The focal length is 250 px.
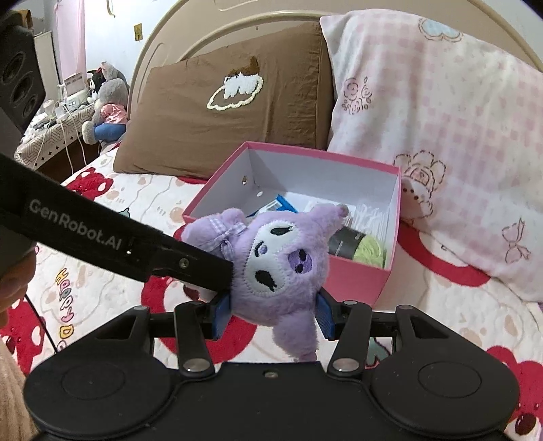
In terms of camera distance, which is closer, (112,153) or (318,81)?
(318,81)

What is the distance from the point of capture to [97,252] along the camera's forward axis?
8.0 cm

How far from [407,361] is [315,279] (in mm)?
76

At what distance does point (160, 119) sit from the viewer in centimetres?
57.6

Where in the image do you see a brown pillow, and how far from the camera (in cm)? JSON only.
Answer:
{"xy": [231, 112], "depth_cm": 48.1}

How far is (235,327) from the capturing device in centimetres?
33.5

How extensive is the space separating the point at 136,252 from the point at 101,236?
15mm

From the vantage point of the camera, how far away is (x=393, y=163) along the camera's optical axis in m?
0.377

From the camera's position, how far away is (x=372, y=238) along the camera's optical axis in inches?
12.76

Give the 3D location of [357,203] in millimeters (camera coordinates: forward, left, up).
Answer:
(446, -161, 58)

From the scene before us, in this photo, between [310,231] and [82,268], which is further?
[82,268]

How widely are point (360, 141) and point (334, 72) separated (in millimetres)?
156

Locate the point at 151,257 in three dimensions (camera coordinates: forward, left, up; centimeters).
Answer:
(8.8, 4.5, -0.9)

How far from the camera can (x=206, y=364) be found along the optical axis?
57mm

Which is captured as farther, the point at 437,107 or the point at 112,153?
the point at 112,153

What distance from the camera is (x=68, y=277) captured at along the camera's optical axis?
1.331 ft

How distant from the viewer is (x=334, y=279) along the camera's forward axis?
29.9cm

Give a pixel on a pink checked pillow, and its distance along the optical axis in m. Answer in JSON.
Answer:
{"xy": [441, 142], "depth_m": 0.316}

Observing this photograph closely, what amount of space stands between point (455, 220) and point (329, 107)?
1.050 feet
